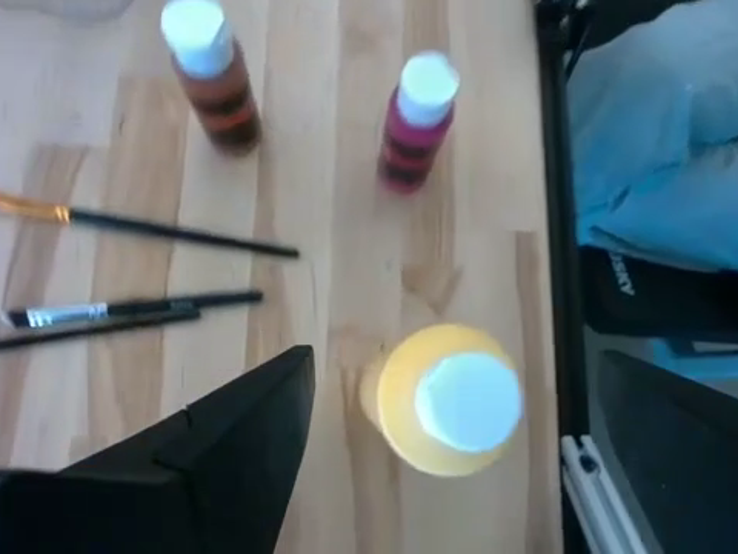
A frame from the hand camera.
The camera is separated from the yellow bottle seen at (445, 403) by 5.1 inches.
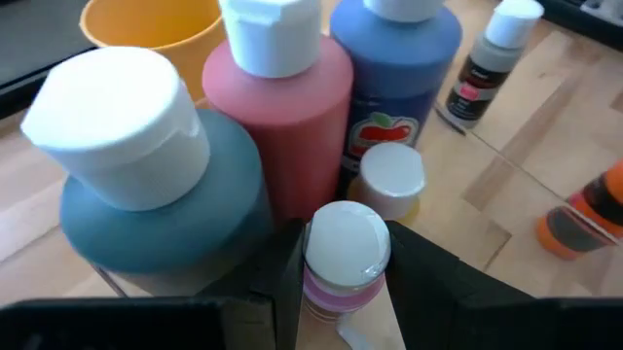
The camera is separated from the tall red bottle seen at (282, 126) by 3.6 inches.
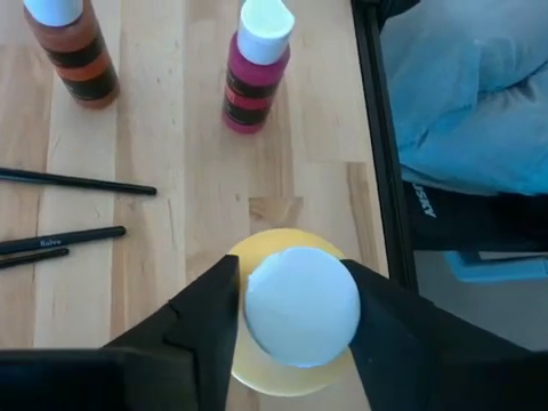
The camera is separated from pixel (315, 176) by 10.8 inches.
